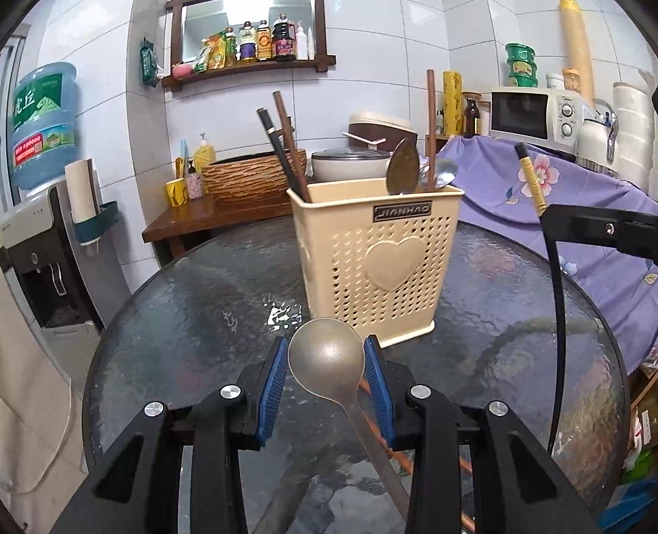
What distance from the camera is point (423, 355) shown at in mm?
245

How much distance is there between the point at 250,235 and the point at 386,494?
0.538 meters

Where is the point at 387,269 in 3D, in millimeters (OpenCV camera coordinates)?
(47, 2, 209)

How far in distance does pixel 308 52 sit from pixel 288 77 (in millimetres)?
154

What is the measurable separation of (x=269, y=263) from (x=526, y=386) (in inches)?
16.24

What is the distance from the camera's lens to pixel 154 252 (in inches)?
30.69

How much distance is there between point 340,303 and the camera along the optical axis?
213 millimetres

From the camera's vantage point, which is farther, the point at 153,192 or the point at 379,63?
the point at 379,63

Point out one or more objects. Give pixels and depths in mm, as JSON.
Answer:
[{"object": "matt grey metal spoon", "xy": [326, 359], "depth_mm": 122}, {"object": "cream plastic basket", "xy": [373, 260], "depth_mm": 201}, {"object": "round table", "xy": [198, 324], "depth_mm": 303}]

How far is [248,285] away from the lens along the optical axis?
1.252 feet

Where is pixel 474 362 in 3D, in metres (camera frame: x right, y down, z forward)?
(0.149, 0.097, 0.228)

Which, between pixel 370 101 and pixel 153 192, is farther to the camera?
pixel 370 101

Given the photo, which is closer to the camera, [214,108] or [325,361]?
[325,361]

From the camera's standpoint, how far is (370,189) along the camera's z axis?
0.246 m

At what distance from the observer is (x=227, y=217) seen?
2.456ft

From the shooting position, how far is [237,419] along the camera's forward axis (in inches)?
2.62

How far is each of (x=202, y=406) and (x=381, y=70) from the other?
4.716ft

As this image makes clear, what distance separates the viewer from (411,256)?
21.1 cm
